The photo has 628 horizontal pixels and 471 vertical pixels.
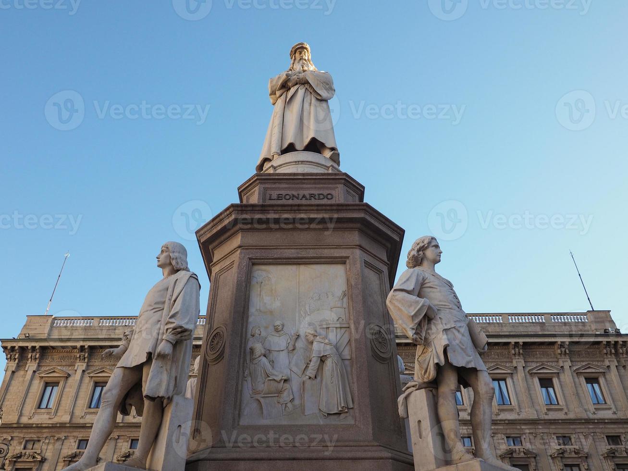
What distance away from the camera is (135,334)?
20.8 feet

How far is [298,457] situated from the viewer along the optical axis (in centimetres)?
603

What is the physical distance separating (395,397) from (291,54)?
9.06 meters

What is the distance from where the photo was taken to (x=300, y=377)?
6.77m

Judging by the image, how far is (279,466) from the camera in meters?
5.96

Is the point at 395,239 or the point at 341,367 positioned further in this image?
the point at 395,239

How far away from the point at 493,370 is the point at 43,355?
26.8 m

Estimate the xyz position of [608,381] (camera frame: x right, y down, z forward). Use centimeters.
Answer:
(1716, 850, 3225)

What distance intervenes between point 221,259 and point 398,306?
3.24 meters

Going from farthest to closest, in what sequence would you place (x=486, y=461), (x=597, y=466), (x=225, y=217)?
(x=597, y=466), (x=225, y=217), (x=486, y=461)

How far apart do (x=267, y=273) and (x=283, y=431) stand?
2.26 m

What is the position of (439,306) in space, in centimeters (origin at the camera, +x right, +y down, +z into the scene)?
(145, 82, 638)

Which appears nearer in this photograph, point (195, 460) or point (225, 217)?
point (195, 460)

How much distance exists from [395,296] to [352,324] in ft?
3.51

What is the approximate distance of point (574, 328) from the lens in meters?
34.6

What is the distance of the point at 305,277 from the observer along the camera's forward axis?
7.71 m

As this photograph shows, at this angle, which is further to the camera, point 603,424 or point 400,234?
point 603,424

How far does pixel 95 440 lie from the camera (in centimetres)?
572

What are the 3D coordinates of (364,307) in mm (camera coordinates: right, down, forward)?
(672, 957, 7375)

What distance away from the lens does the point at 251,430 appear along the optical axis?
251 inches

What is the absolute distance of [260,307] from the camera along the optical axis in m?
7.45

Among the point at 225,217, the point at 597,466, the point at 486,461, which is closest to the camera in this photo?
the point at 486,461

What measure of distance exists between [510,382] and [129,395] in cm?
2980
